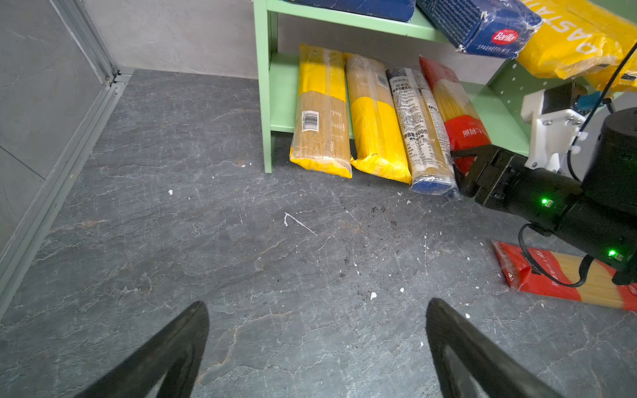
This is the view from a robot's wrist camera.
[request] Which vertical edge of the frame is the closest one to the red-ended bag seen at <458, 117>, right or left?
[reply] right
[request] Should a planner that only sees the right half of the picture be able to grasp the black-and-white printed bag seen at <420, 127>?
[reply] yes
